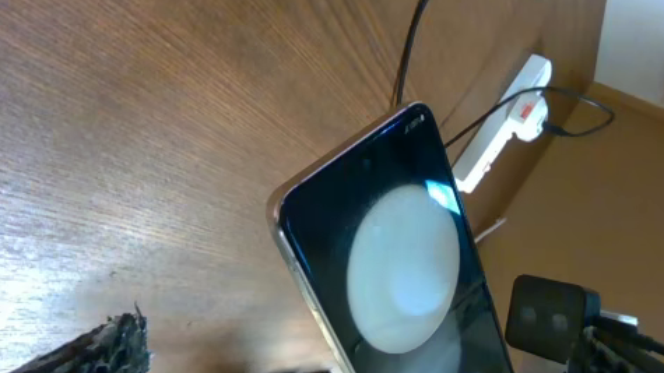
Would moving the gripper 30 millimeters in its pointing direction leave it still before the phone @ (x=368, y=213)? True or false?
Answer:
True.
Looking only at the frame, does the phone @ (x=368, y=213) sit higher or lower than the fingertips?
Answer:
In the frame, the phone @ (x=368, y=213) appears higher than the fingertips.
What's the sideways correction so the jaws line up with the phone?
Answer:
1 millimeter to the right.
